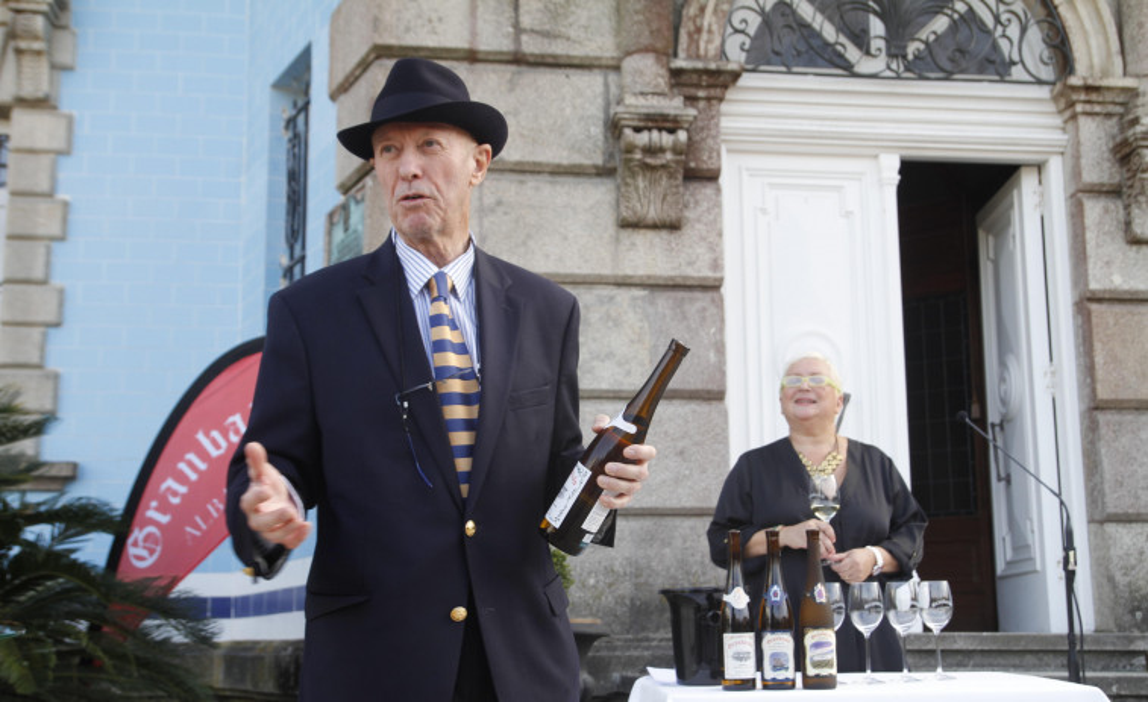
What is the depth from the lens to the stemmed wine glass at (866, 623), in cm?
401.2
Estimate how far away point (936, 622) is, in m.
4.035
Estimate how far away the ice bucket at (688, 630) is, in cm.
432.0
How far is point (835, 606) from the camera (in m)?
4.078
